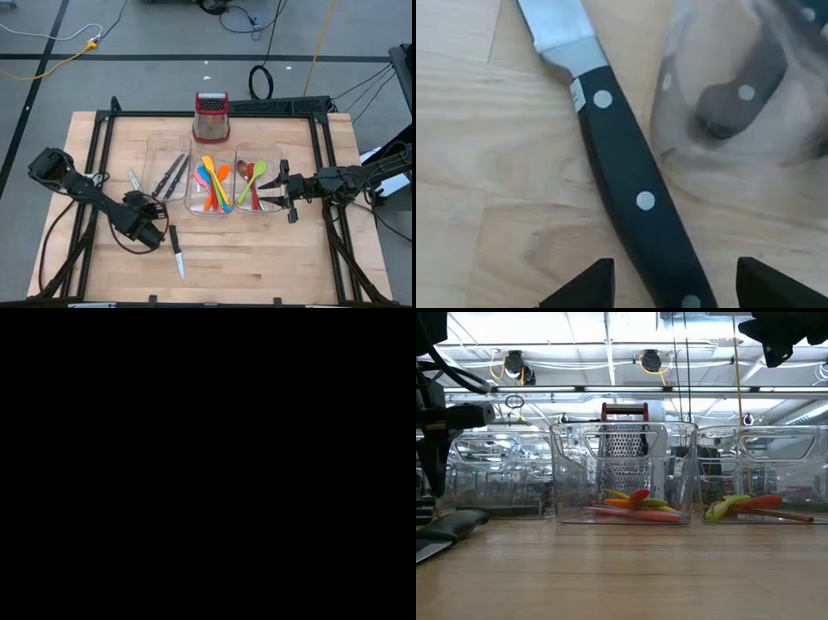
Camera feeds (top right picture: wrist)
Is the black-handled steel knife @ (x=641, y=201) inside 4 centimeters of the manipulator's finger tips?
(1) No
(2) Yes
2

